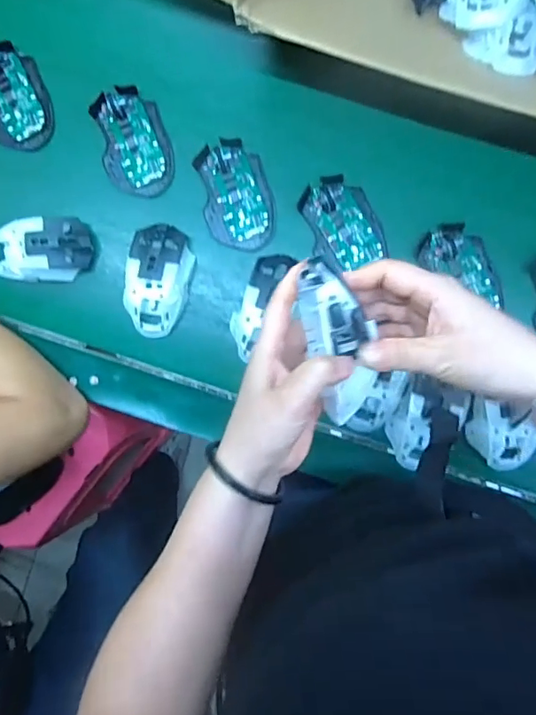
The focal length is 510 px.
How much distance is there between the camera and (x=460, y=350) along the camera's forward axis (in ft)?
1.05

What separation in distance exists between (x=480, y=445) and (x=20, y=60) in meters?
0.64

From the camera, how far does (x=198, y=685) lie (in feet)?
1.03

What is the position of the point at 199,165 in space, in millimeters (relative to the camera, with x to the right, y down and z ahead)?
(-73, -204, 534)

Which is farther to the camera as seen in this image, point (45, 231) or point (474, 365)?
point (45, 231)

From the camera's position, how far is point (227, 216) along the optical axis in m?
0.54

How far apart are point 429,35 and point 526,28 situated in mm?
79

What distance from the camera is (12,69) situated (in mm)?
530

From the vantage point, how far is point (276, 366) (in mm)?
340

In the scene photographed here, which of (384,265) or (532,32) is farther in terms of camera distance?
(532,32)

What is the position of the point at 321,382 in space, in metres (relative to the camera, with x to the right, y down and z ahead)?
(0.032, 0.015, 0.316)

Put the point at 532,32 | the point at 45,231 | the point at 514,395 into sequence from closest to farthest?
the point at 514,395, the point at 532,32, the point at 45,231

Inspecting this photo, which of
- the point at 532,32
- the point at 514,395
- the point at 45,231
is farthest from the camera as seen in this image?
the point at 45,231

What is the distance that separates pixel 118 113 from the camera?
525mm

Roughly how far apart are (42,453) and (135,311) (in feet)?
0.55

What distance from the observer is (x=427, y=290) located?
33.0 centimetres

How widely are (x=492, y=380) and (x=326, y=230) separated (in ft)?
0.89

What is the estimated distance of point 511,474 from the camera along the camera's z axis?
0.56 meters

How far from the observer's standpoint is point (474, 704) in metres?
0.26

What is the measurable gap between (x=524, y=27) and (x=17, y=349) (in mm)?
546

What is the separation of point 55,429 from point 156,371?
12.1 centimetres

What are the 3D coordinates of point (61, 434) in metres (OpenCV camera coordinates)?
(-0.205, 0.075, 0.499)
